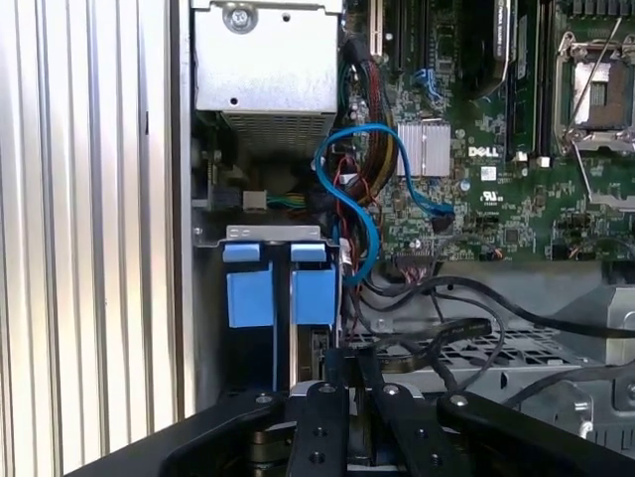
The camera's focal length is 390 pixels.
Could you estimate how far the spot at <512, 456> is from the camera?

Measured from the camera, the spot at <512, 456> is 9.8 cm away.

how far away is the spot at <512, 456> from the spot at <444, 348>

The spot at <444, 348> and the spot at <512, 456> are 20.7 cm apart.

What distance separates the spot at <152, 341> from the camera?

The camera's distance to the spot at <152, 341> comes out to 33.7 cm.

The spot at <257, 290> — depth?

Along the camera's viewing axis, the spot at <257, 290> is 18.6 cm out.

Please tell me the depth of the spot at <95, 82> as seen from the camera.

By my estimate, the spot at <95, 82> is 32.1 cm from the camera.

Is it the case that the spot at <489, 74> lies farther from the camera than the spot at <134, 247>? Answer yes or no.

No

